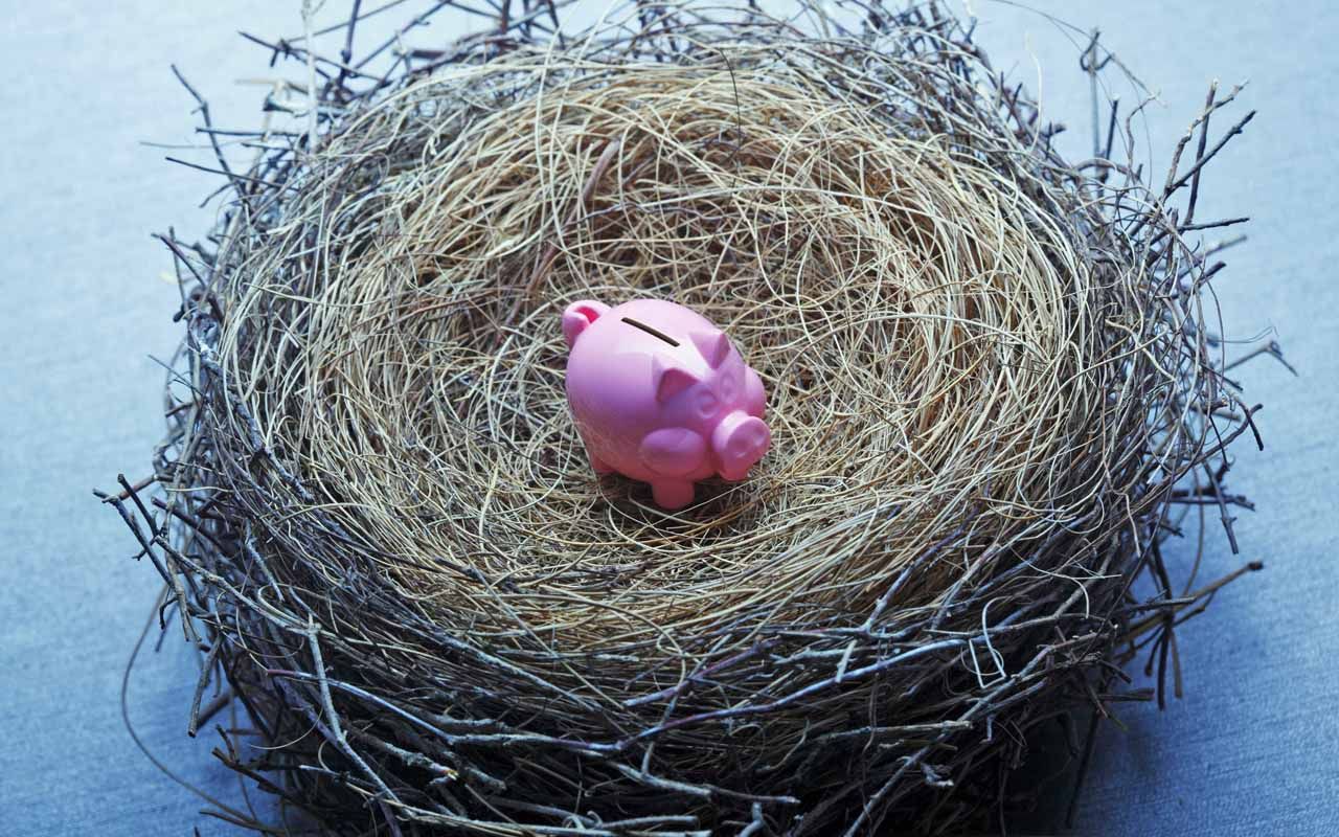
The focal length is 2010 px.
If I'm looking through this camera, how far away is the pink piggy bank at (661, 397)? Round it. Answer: 39cm
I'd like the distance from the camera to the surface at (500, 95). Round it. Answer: 47cm
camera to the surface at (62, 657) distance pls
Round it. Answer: 46cm
